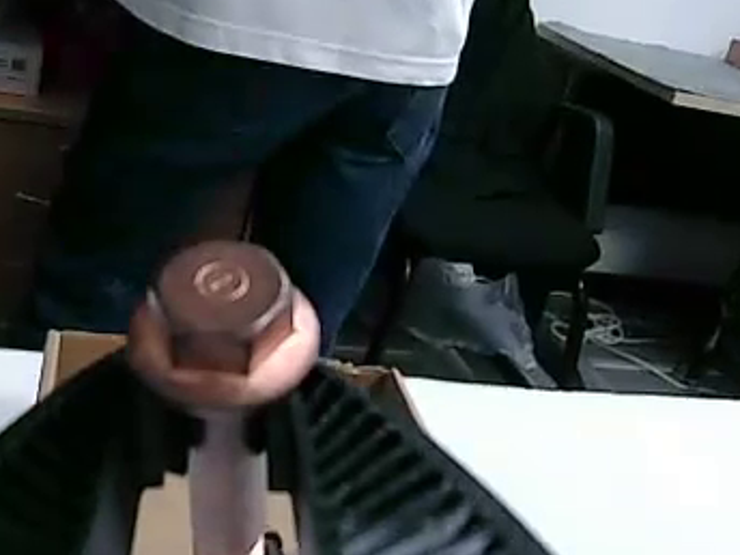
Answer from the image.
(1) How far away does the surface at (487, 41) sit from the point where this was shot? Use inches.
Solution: It's roughly 86.6 in from the lens.
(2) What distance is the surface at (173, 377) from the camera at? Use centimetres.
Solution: Roughly 11.5 cm.
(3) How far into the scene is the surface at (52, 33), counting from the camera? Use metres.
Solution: Looks like 1.366 m.
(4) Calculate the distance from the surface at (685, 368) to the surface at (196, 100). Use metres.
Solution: Best guess: 1.955 m.
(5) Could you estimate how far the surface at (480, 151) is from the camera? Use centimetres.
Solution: Approximately 229.3 cm.
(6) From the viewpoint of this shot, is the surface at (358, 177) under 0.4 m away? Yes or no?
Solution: No
